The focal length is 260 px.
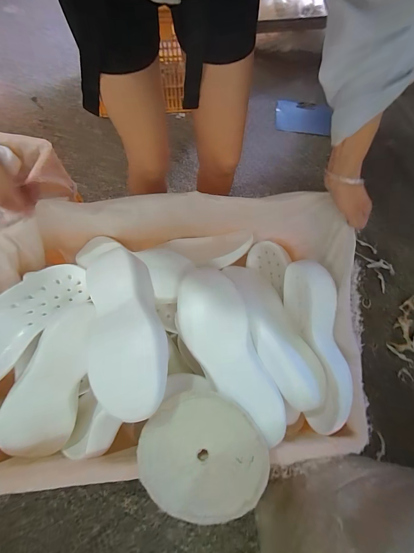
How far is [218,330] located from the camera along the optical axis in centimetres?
41.9

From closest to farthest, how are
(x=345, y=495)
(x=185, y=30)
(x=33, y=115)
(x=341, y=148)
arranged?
(x=341, y=148)
(x=185, y=30)
(x=345, y=495)
(x=33, y=115)

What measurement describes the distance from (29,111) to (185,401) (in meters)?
1.613

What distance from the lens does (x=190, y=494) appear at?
1.262 ft

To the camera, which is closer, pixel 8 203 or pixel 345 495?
pixel 8 203

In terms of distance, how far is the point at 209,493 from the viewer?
0.382 metres

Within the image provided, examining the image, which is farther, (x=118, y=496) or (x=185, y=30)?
(x=118, y=496)

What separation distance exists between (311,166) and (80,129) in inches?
43.54

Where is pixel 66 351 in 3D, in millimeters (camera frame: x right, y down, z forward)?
(-252, 135, 469)

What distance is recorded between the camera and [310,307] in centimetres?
47.7

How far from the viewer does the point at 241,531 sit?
66.5 cm

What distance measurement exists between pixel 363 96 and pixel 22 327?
60.8cm

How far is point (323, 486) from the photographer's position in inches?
22.56

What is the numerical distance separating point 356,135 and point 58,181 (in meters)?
0.723

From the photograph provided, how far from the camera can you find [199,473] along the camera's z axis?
391mm

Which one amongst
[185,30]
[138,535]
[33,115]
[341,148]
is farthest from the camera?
[33,115]

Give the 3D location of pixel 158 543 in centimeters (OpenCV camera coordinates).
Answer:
(-12.1, 66.7, 65.4)

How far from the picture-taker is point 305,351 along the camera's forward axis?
1.588ft

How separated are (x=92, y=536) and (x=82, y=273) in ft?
2.230

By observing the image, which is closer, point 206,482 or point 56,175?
point 206,482

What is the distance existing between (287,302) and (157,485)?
0.368 meters

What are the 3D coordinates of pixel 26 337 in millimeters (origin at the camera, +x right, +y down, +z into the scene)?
(-307, 103, 446)

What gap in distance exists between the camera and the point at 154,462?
393mm
